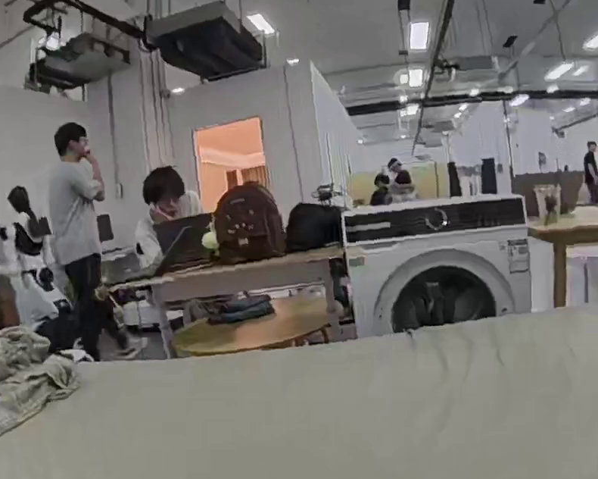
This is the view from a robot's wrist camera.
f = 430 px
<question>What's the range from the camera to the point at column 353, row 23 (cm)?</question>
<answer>753.7 centimetres.</answer>
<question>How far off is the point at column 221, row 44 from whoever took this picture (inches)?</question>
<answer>207.5 inches.</answer>
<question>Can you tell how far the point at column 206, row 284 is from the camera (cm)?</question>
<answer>158.9 centimetres.</answer>
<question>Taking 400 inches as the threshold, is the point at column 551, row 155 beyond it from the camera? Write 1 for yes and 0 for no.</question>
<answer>0</answer>
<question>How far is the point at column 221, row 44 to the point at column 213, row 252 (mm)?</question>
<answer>4599 millimetres.</answer>
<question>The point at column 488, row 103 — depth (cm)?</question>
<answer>731.5 centimetres.</answer>
